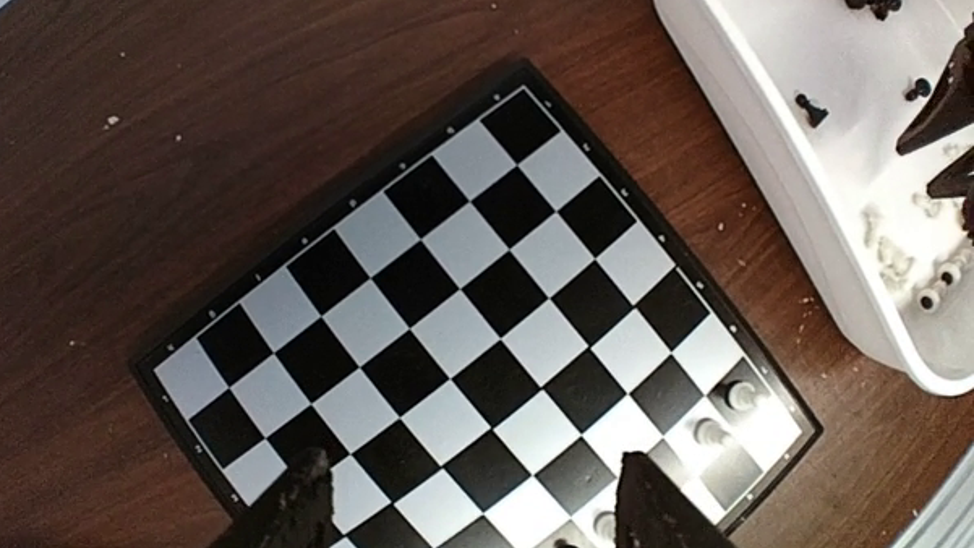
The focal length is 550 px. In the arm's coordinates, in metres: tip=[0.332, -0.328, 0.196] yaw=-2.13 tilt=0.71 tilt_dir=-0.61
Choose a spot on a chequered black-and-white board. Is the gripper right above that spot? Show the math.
Chequered black-and-white board: pixel (493, 323)
Spot straight below the gripper: (461, 403)
Offset right in the image ~ 0.016 m
Offset up in the image ~ 0.039 m
Image right, in the arm's axes = (cos(yaw), sin(yaw)) = (cos(-2.13), sin(-2.13)) = (-0.531, -0.848)
Image up, in the arm's axes = (-sin(yaw), cos(yaw)) = (0.848, -0.531)
Move = offset right * image right + offset up * image up = 0.016 * (-0.531, -0.848) + 0.039 * (0.848, -0.531) = (0.025, -0.034) m
Target = tip + move = (0.332, -0.328) + (0.025, -0.034) = (0.357, -0.362) m
Distance to move = sqrt(0.025**2 + (-0.034)**2) = 0.042 m
Lined up (within 0.02 m)? 0.042 >= 0.02, so no
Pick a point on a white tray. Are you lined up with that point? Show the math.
White tray: pixel (764, 39)
Spot straight below the gripper: (461, 403)
Offset right in the image ~ 0.205 m
Offset up in the image ~ 0.219 m
Image right, in the arm's axes = (cos(yaw), sin(yaw)) = (cos(-2.13), sin(-2.13)) = (-0.531, -0.848)
Image up, in the arm's axes = (-sin(yaw), cos(yaw)) = (0.848, -0.531)
Move = offset right * image right + offset up * image up = 0.205 * (-0.531, -0.848) + 0.219 * (0.848, -0.531) = (0.077, -0.290) m
Target = tip + move = (0.332, -0.328) + (0.077, -0.290) = (0.409, -0.618) m
Distance to move = sqrt(0.077**2 + (-0.290)**2) = 0.300 m
Lined up (within 0.02 m)? 0.300 >= 0.02, so no
